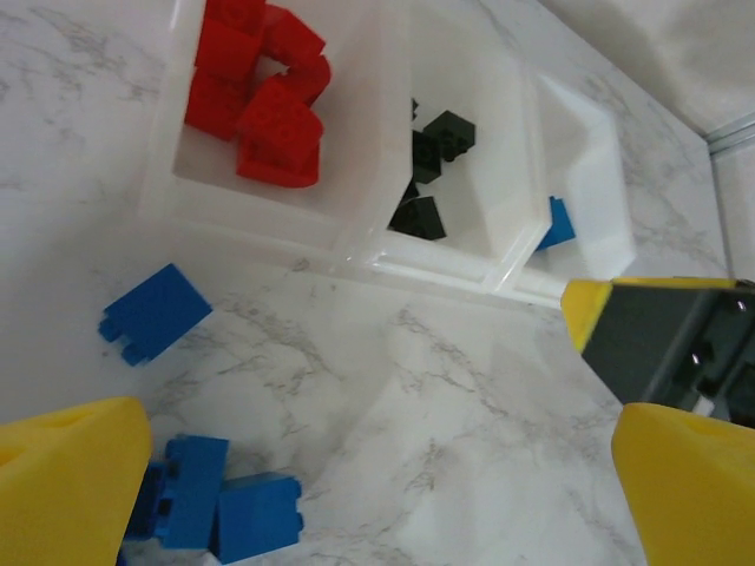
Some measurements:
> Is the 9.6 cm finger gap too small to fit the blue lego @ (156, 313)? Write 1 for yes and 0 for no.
0
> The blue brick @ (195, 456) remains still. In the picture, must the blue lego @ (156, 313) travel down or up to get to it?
Down.
